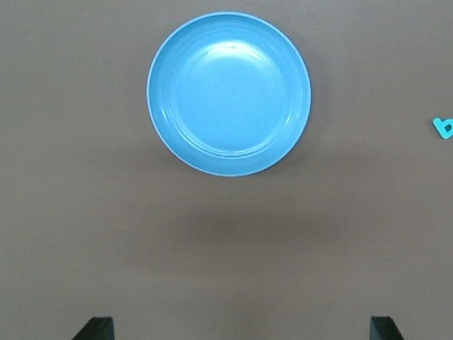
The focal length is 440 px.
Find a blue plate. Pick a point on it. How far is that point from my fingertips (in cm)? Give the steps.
Where the fingertips would meet: pixel (243, 326), depth ~ 16.4 cm
Blue plate: pixel (228, 93), depth ~ 54.1 cm
Forward = object depth - fingertip depth = 54.1 - 16.4 = 37.7 cm
Right of the fingertips ~ -4.2 cm
Down from the fingertips ~ -14.9 cm
Total distance = sqrt(forward**2 + right**2 + down**2) = sqrt(37.7**2 + (-4.2)**2 + (-14.9)**2) = 40.8 cm
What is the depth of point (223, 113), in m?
0.547
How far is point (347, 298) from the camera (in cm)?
62.0
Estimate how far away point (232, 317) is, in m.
0.625
